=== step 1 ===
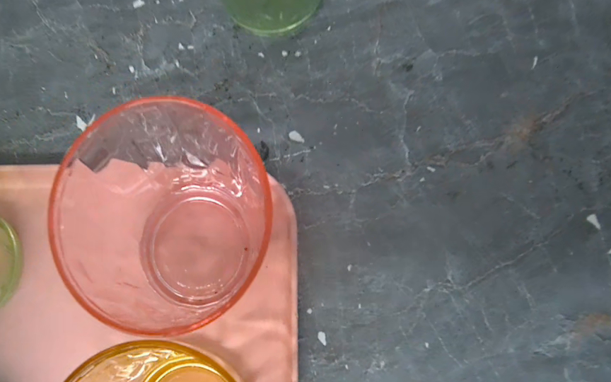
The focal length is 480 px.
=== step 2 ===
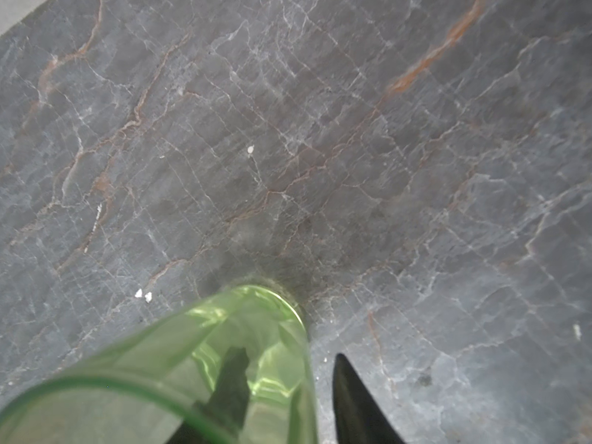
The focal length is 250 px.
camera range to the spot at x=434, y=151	0.127 metres
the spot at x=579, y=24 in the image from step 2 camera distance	0.118 metres
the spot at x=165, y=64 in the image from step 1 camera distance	0.282 metres
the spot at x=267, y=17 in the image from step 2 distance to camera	0.143 metres
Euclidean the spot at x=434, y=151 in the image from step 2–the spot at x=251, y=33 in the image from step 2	0.120 metres
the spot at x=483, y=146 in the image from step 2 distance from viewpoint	0.123 metres
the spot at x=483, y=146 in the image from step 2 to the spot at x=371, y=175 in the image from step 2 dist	0.053 metres
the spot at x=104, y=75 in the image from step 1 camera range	0.279 metres
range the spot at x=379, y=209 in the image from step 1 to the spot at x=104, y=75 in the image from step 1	0.176 metres
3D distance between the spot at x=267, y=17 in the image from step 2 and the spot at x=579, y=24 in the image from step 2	0.148 metres
